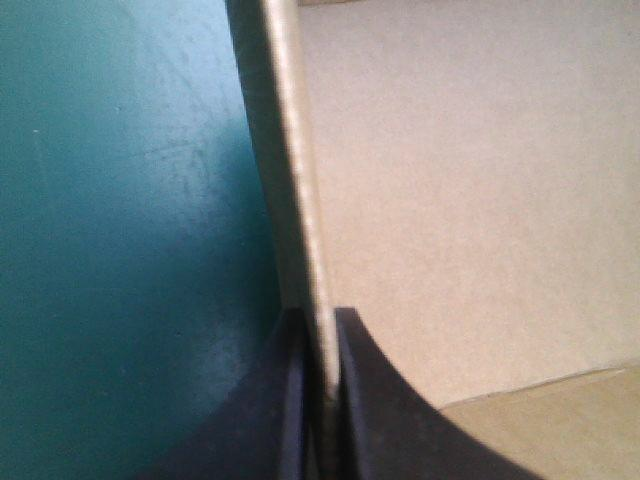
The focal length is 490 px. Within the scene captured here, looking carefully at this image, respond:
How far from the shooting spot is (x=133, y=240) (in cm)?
25.7

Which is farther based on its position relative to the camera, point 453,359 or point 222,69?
point 222,69

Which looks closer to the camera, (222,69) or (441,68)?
(441,68)

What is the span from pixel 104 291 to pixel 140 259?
0.91 inches

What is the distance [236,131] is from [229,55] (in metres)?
0.041

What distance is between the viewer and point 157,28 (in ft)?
0.862

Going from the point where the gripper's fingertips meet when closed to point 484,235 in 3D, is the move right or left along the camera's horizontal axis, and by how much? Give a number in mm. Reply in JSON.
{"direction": "right", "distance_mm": 64}

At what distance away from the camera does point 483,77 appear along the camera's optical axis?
0.610 ft

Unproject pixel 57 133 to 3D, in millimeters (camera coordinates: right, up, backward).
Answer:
(-129, 41, -249)

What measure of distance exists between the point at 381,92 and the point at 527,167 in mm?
66

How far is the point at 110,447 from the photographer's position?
0.252 metres

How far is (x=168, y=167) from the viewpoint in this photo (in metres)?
0.262

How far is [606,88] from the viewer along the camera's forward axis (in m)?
0.197

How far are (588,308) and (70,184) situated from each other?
24.7cm

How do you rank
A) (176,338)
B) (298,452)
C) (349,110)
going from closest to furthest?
(298,452)
(349,110)
(176,338)

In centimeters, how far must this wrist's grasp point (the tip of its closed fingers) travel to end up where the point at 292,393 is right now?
4.1

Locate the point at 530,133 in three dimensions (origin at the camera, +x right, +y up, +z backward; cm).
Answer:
(8.3, 3.2, -19.3)

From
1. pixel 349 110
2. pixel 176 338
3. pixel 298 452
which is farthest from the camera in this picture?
pixel 176 338

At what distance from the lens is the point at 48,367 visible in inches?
9.68

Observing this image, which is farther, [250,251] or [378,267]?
[250,251]

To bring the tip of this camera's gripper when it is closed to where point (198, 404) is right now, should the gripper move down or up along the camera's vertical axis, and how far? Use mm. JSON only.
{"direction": "down", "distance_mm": 68}

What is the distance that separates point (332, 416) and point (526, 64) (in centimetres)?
15.4

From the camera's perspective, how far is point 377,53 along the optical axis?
0.178 meters

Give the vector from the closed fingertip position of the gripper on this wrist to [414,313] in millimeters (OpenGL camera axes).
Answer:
(37, -7, -73)

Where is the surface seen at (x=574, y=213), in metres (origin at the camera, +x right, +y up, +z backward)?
(0.104, 0.001, -0.202)

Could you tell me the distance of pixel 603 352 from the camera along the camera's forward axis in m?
0.215

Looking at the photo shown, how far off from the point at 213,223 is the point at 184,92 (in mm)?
72
